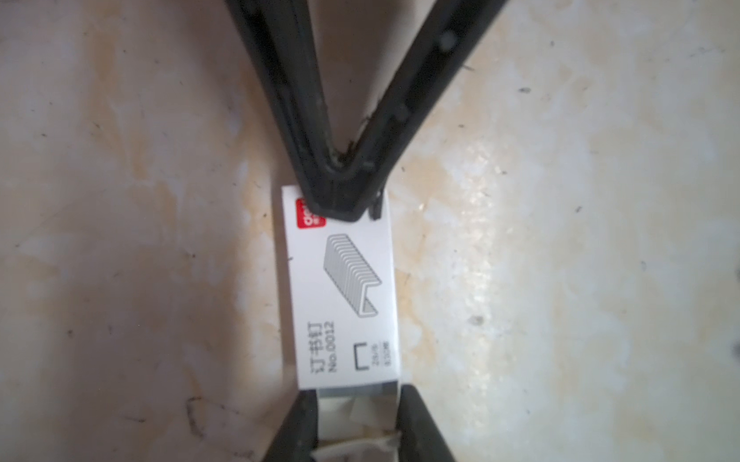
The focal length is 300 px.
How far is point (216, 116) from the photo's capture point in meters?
0.10

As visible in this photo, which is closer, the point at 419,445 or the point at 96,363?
the point at 419,445

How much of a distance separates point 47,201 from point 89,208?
0.01 metres

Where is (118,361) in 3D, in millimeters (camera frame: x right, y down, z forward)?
(-82, 40, 94)

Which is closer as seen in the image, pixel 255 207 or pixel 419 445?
pixel 419 445

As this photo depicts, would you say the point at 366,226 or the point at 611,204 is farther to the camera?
the point at 611,204

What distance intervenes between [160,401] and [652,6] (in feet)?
0.69

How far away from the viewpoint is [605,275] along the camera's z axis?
0.350ft

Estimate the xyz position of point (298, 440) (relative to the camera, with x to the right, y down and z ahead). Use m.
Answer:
(-0.017, 0.046, 0.070)

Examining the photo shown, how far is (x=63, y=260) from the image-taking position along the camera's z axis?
93 millimetres

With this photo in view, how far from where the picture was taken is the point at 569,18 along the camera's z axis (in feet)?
0.36

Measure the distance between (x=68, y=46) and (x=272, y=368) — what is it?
0.394 feet

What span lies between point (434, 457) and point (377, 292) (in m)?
0.04

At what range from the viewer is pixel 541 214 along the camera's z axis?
106 mm

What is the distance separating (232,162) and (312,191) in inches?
1.46

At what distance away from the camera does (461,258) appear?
10.3 centimetres

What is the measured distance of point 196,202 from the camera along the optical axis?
97mm

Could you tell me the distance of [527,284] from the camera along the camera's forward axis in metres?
0.10

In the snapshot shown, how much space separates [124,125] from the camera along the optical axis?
0.315 feet

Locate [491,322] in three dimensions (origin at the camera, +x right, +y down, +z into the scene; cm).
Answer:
(4.1, 2.9, 10.3)

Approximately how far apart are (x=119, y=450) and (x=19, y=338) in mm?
47
